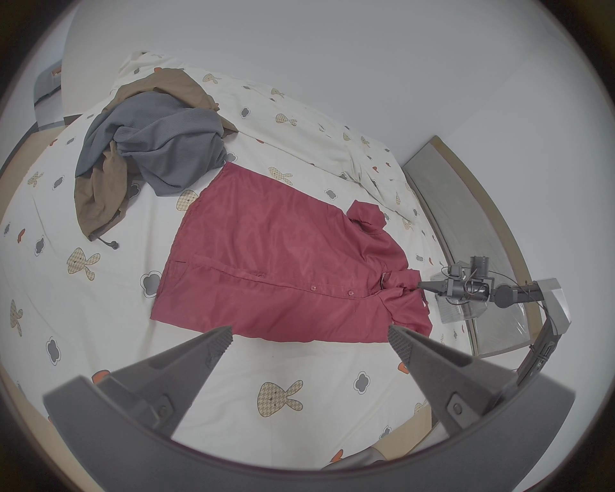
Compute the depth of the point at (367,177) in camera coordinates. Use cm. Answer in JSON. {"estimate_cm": 62}
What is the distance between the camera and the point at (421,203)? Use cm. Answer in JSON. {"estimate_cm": 106}
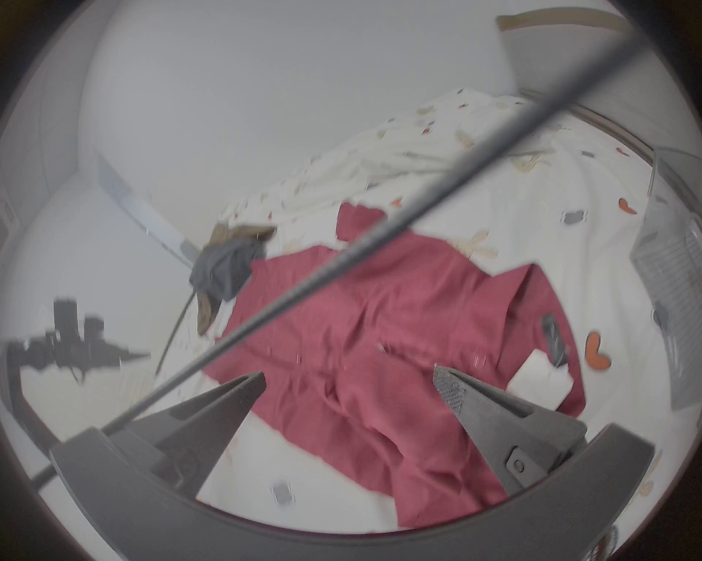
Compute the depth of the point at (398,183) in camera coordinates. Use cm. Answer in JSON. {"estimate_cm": 44}
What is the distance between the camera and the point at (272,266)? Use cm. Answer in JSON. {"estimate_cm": 49}
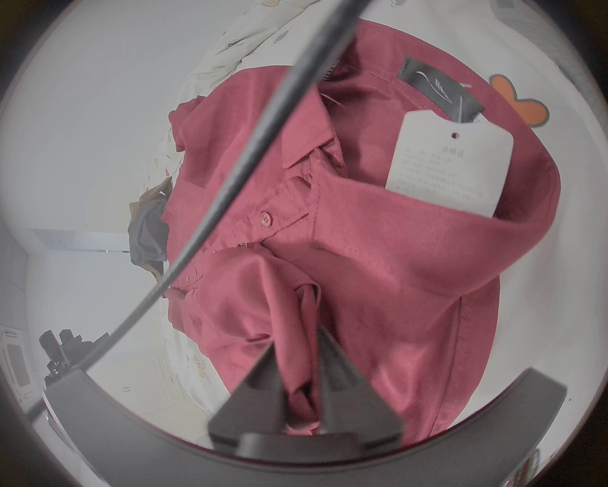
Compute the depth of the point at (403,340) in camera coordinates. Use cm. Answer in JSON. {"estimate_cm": 6}
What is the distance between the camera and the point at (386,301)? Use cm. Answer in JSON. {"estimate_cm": 7}
